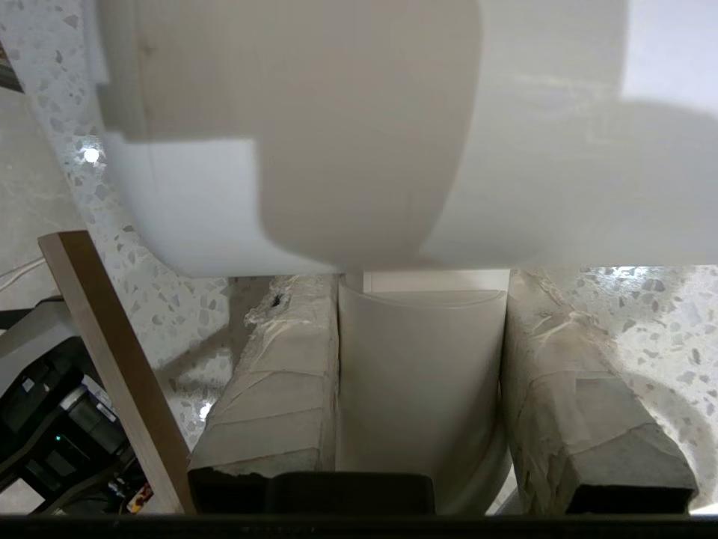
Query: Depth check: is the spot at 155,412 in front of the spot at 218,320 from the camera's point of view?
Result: No.
